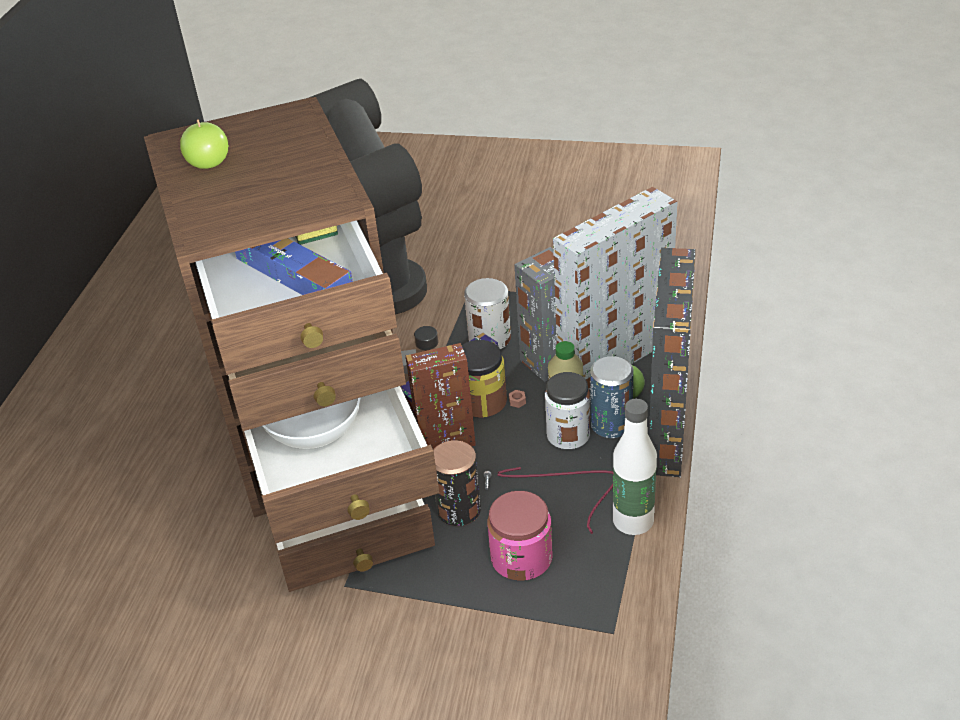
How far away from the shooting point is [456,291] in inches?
85.69

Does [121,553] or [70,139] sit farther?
[70,139]

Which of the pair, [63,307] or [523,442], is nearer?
[523,442]

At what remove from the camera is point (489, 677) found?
5.115 ft

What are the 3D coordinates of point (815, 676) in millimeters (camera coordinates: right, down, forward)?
(688, 649, 2424)

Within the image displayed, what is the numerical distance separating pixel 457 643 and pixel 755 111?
2.951 meters

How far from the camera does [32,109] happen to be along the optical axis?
204.5 cm

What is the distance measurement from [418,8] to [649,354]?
3254 mm

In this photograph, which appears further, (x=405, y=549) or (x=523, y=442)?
(x=523, y=442)

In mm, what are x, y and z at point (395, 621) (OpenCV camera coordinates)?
(-117, 362, 1636)

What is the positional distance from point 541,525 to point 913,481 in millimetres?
1511

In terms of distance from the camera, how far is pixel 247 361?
1439 millimetres

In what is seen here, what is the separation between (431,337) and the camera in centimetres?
204.7

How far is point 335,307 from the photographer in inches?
56.42

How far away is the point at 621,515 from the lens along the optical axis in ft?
5.587

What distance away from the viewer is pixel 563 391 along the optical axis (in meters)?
1.794

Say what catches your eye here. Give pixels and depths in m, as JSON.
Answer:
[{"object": "box", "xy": [441, 395], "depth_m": 1.787}, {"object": "jar", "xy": [520, 535], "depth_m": 1.606}]

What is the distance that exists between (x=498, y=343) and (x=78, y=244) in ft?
2.739
